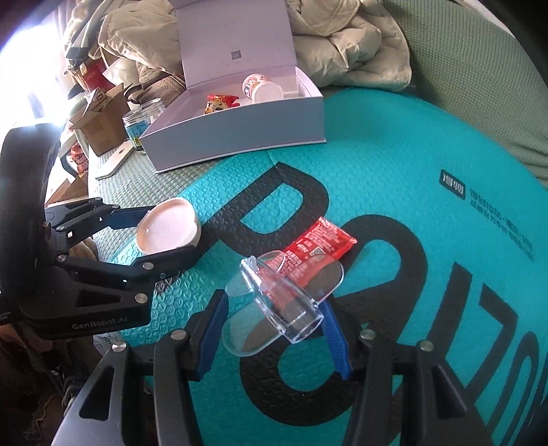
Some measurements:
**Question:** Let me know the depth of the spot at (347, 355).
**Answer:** roughly 6.7 cm

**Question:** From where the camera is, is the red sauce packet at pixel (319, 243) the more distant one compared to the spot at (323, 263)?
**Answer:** yes

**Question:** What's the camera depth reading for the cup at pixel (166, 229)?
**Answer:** roughly 15.6 cm

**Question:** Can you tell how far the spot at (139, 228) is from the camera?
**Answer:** roughly 15.7 cm

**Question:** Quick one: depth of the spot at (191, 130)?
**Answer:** roughly 20.1 cm

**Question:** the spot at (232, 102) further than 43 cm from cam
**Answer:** no

